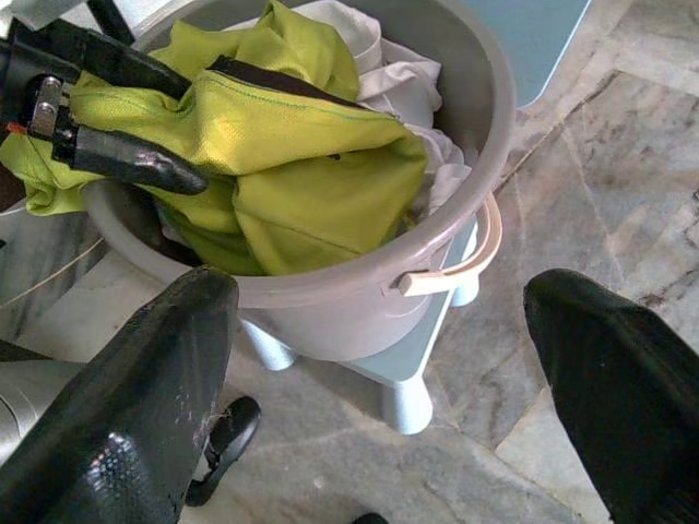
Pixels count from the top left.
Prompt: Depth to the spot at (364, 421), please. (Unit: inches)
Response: 30.1

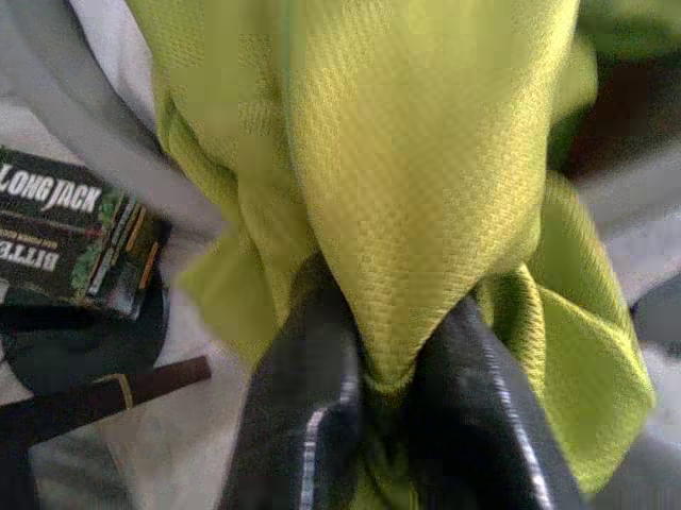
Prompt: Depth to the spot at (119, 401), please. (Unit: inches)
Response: 18.4

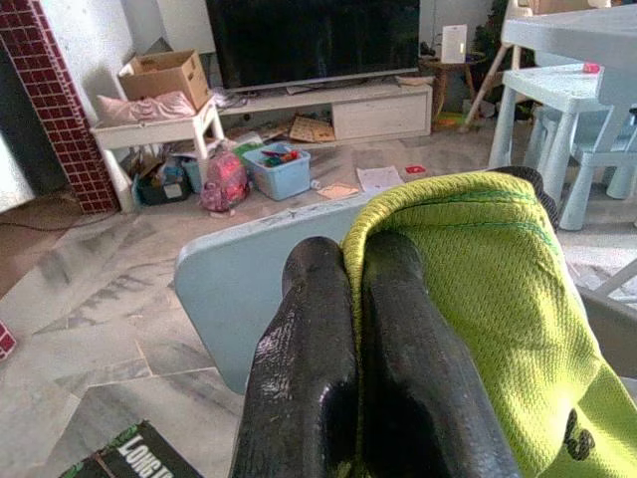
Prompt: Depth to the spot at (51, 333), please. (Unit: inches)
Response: 48.7

